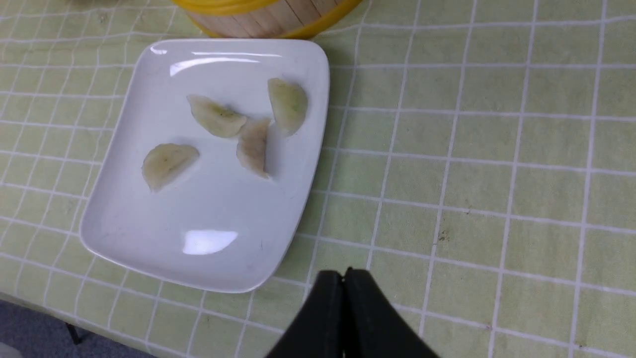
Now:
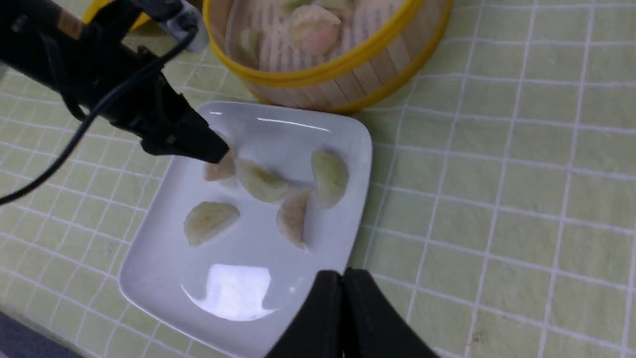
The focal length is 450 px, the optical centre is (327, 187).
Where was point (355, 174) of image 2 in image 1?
[313, 97]
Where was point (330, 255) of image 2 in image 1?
[294, 183]
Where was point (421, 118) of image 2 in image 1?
[376, 34]
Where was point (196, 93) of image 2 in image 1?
[143, 37]
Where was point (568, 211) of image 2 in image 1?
[526, 106]
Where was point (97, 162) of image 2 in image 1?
[47, 123]
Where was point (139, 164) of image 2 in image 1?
[91, 118]
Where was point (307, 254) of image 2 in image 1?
[272, 184]
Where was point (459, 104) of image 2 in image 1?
[413, 15]
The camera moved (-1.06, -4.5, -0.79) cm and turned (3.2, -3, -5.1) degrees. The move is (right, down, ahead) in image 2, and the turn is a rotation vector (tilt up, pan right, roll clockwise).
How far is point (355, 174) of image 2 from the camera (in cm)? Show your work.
Same point in image 1: (313, 97)
Lens distortion: small
Corrected for the turn = (313, 97) rotated by (-3.2, 3, 5.1) degrees = (343, 123)
Disparity in y = 123 - 174 = -51 px
Pixels from centre = 123 - 187 = -64 px
Depth = (focal length · move down - pixels from centre · move ahead) / disparity = (450 · (-4.5) - (-64) · (-0.79)) / (-51) = (-2025 - 50.56) / (-51) = -2075.56 / (-51) = 40.7 cm
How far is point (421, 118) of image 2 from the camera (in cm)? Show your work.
Same point in image 1: (376, 34)
Lens distortion: small
Corrected for the turn = (376, 34) rotated by (-3.2, 3, 5.1) degrees = (411, 66)
Disparity in y = 66 - 118 = -52 px
Pixels from centre = 66 - 187 = -121 px
Depth = (focal length · move down - pixels from centre · move ahead) / disparity = (450 · (-4.5) - (-121) · (-0.79)) / (-52) = (-2025 - 95.59) / (-52) = -2120.59 / (-52) = 40.8 cm
